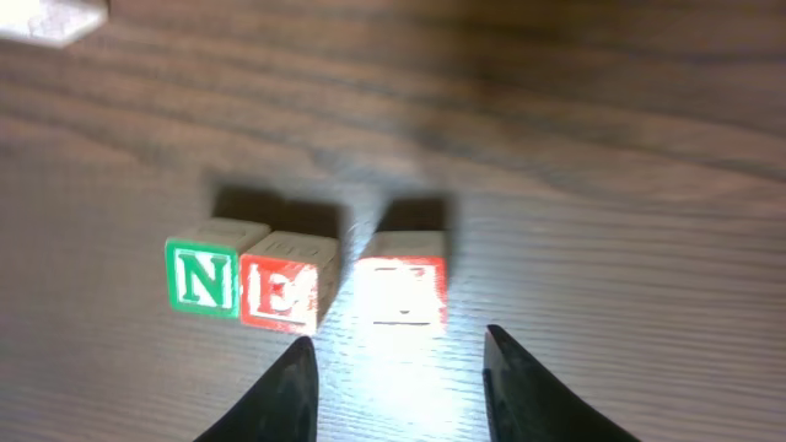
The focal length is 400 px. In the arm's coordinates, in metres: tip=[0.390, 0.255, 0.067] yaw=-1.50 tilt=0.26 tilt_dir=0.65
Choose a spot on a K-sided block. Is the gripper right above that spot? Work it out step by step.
K-sided block: pixel (399, 268)
Spot straight below the gripper: (408, 290)
Error right in the picture ≈ -0.002 m
Error up in the picture ≈ 0.008 m
Picture right, in the arm's axes = (cos(yaw), sin(yaw)) = (cos(-1.50), sin(-1.50)) = (0.071, -0.997)
Picture up, in the arm's axes = (-sin(yaw), cos(yaw)) = (0.997, 0.071)
Move = error right * picture right + error up * picture up = -0.002 * (0.071, -0.997) + 0.008 * (0.997, 0.071) = (0.008, 0.003) m
New position = tip + move = (0.390, 0.255) + (0.008, 0.003) = (0.398, 0.258) m
Distance to move = sqrt(0.008^2 + 0.003^2) = 0.009 m
Lined up (within 0.02 m)? 0.009 < 0.02, so yes
